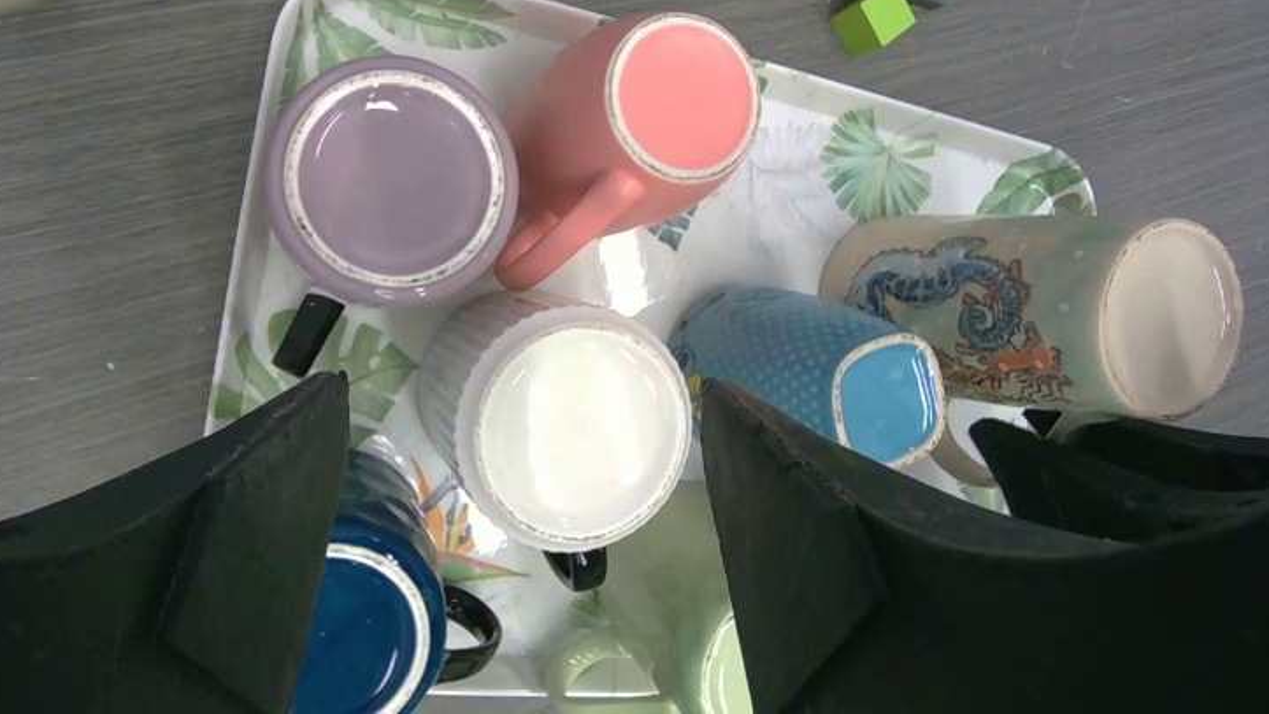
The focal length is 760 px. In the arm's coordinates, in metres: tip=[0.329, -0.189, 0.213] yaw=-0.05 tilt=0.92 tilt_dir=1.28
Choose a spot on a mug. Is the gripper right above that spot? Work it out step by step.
Mug: at (630, 118)
Where the gripper would land: (401, 342)
Error right in the picture: about 0.060 m
Error up in the picture: about 0.077 m
Picture right, in the arm's axes = (cos(yaw), sin(yaw)) = (cos(-0.05), sin(-0.05)) = (0.999, -0.050)
Picture up, in the arm's axes = (-sin(yaw), cos(yaw)) = (0.050, 0.999)
Move = error right * picture right + error up * picture up = 0.060 * (0.999, -0.050) + 0.077 * (0.050, 0.999) = (0.064, 0.074) m
Goal = tip + move = (0.329, -0.189) + (0.064, 0.074) = (0.393, -0.115) m
Length of the move = sqrt(0.064^2 + 0.074^2) = 0.098 m
Lined up (within 0.02 m)? 0.098 >= 0.02, so no
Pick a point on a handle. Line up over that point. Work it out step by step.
Handle: at (548, 239)
Where the gripper would land: (401, 342)
Error right in the picture: about 0.044 m
Error up in the picture: about 0.040 m
Picture right, in the arm's axes = (cos(yaw), sin(yaw)) = (cos(-0.05), sin(-0.05)) = (0.999, -0.050)
Picture up, in the arm's axes = (-sin(yaw), cos(yaw)) = (0.050, 0.999)
Move = error right * picture right + error up * picture up = 0.044 * (0.999, -0.050) + 0.040 * (0.050, 0.999) = (0.046, 0.038) m
Goal = tip + move = (0.329, -0.189) + (0.046, 0.038) = (0.375, -0.151) m
Length of the move = sqrt(0.046^2 + 0.038^2) = 0.060 m
Lined up before moving (within 0.02 m)? 0.060 >= 0.02, so no
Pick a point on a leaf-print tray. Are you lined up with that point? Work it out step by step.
Leaf-print tray: at (859, 157)
Where the gripper would land: (401, 342)
Error right in the picture: about 0.235 m
Error up in the picture: about 0.094 m
Picture right, in the arm's axes = (cos(yaw), sin(yaw)) = (cos(-0.05), sin(-0.05)) = (0.999, -0.050)
Picture up, in the arm's axes = (-sin(yaw), cos(yaw)) = (0.050, 0.999)
Move = error right * picture right + error up * picture up = 0.235 * (0.999, -0.050) + 0.094 * (0.050, 0.999) = (0.239, 0.082) m
Goal = tip + move = (0.329, -0.189) + (0.239, 0.082) = (0.568, -0.107) m
Length of the move = sqrt(0.239^2 + 0.082^2) = 0.253 m
Lined up (within 0.02 m)? 0.253 >= 0.02, so no
